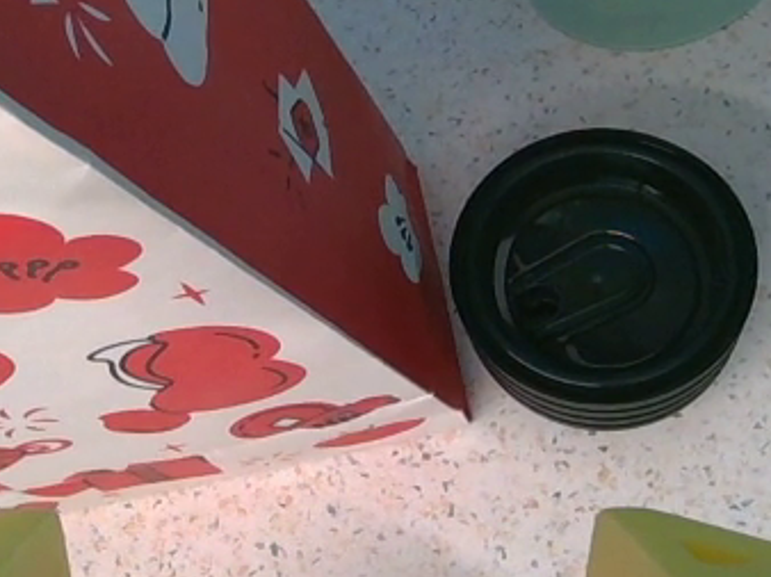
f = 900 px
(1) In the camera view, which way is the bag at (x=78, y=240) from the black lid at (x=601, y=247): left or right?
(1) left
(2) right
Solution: 1
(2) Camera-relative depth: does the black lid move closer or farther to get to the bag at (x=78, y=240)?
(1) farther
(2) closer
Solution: 2
